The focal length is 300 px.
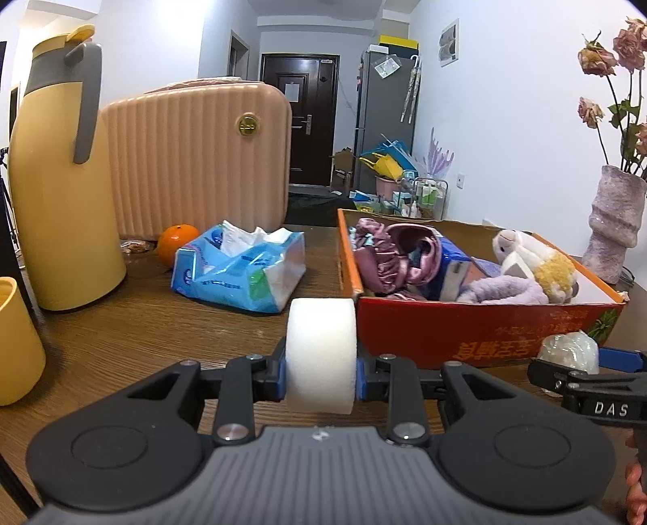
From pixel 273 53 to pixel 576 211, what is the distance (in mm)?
4567

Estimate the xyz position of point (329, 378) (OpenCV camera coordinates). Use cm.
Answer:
(0.3, 4.4, 11.7)

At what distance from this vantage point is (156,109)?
1.072 feet

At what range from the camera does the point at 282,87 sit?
3.998 m

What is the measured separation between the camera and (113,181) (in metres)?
0.366

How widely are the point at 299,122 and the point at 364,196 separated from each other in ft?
7.464

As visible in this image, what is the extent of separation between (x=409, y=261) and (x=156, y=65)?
115.50 inches

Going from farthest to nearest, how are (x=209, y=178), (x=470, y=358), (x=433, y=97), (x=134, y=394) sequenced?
(x=433, y=97), (x=209, y=178), (x=470, y=358), (x=134, y=394)

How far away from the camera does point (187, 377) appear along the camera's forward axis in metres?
0.083

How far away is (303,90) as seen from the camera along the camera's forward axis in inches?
158.39

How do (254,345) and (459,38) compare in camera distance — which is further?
(459,38)

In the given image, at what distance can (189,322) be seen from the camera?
27.2 cm

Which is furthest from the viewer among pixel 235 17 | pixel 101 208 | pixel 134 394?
pixel 235 17

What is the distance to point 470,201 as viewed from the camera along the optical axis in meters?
1.589

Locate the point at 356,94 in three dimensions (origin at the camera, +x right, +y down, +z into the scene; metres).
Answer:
(0.509, -2.652, 4.013)

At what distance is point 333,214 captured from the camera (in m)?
1.184

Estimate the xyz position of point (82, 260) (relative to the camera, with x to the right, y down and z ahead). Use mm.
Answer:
(-259, -10, 252)

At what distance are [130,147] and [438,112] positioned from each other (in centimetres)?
233.0

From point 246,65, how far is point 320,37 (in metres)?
1.305

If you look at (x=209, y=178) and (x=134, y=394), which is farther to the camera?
(x=209, y=178)

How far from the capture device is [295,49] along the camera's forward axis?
3.675 meters

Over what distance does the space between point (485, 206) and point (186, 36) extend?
2698mm

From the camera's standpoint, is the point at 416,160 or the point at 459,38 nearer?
the point at 459,38
